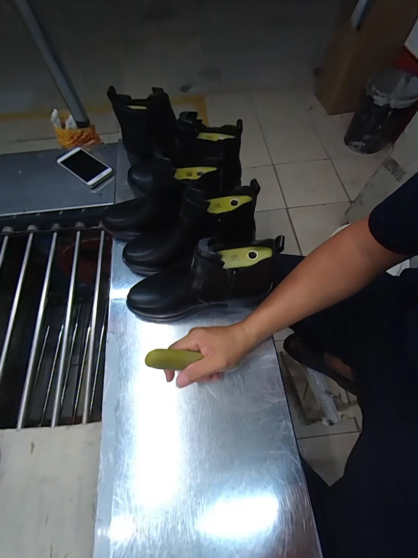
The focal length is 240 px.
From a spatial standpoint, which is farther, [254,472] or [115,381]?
[115,381]

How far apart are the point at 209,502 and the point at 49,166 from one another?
2.598 feet

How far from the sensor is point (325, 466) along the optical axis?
3.013ft

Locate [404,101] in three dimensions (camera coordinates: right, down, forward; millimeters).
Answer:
(1172, -1066, 1433)

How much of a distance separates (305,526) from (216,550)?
122 millimetres

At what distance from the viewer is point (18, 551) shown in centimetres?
35.0

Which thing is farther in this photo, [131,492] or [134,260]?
[134,260]

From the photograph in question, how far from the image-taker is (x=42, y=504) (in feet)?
1.223

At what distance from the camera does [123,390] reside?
15.85 inches

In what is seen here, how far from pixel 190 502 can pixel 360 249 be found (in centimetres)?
42.8

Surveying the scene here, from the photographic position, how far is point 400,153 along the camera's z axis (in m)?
0.930

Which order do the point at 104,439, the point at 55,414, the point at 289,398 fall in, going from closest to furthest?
the point at 104,439 < the point at 55,414 < the point at 289,398

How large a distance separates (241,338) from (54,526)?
0.400 metres

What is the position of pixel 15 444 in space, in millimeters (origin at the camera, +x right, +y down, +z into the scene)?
(-332, 284, 409)

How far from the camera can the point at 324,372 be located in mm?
757

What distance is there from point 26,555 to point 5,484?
10.3 centimetres

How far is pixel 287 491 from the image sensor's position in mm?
336

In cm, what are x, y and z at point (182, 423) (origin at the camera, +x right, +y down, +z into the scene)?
(-4.2, 23.0, 37.9)

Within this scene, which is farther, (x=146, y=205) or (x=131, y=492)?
(x=146, y=205)

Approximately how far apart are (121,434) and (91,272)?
0.606 meters

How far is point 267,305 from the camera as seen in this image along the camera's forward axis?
0.382 metres

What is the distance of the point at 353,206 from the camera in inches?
48.54

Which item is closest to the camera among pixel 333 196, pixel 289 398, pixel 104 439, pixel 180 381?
pixel 180 381
